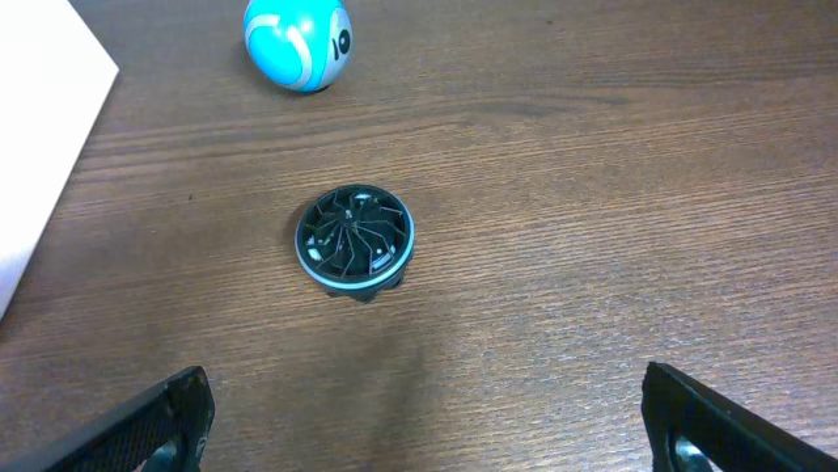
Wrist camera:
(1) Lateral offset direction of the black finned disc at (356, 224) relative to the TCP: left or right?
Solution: left
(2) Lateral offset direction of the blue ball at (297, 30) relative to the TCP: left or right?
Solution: left
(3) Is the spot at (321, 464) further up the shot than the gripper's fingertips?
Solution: no
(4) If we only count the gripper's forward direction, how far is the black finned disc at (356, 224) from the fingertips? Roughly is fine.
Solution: approx. 4 inches
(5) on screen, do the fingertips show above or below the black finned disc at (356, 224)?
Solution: below
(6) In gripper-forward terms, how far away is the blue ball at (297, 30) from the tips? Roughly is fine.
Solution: approx. 7 inches
